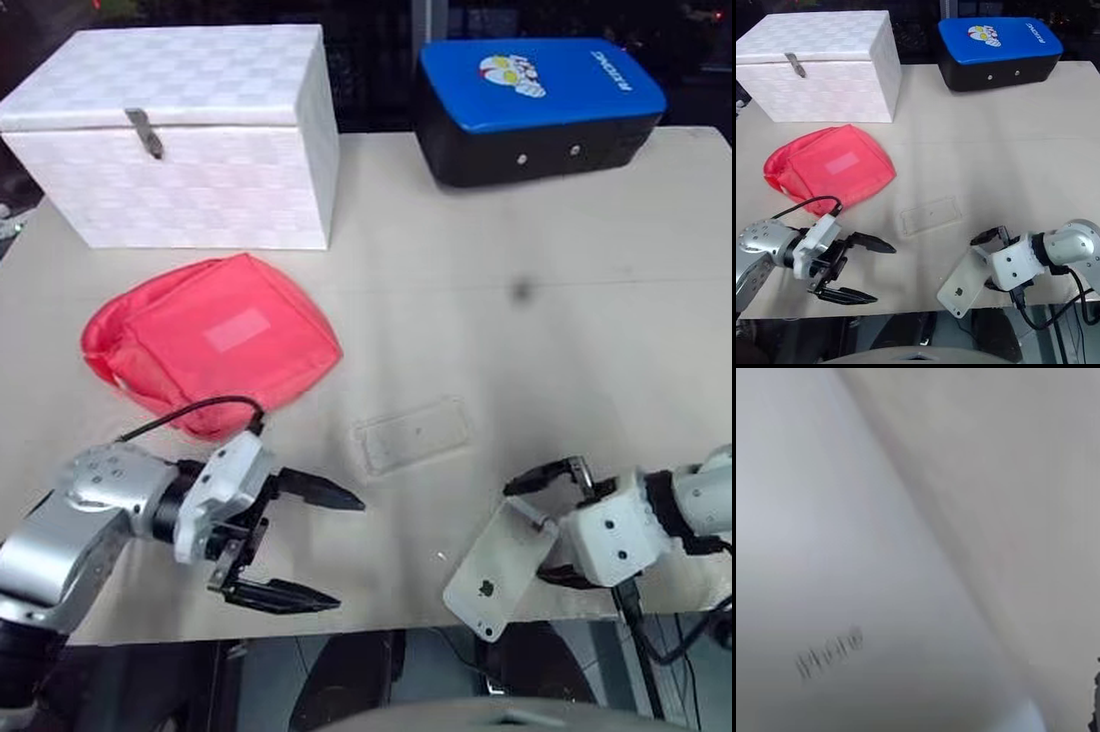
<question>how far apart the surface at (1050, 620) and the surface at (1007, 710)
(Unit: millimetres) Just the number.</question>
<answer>21</answer>
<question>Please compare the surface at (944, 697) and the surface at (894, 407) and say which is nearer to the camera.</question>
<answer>surface at (944, 697)</answer>
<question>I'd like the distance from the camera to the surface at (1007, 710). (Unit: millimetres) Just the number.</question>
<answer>116</answer>
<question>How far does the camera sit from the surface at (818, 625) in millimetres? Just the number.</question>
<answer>106</answer>
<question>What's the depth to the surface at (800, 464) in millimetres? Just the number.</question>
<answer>117</answer>
